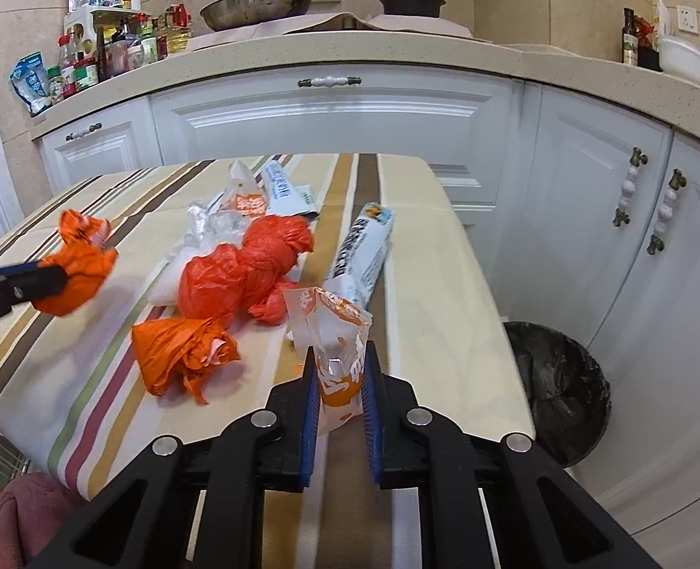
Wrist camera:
Prompt: Are the camera and point 371,535 separated by more than 20 cm? Yes or no?
Response: No.

Prompt: Depth-wise, point 512,45 or point 71,170: which comes first? Reply in plain English.
Response: Point 71,170 sits closer.

Prompt: Depth reading at point 127,213 (cm)? Reply in plain English.
Response: Approximately 36.0 cm.

Prompt: If I'm looking through this camera, how far away is point 506,247 (cm)? Reply in plain English.
Response: I'd estimate 75.4 cm.

Prompt: depth check: point 398,441 beyond point 264,202? Yes or no?
Response: No.

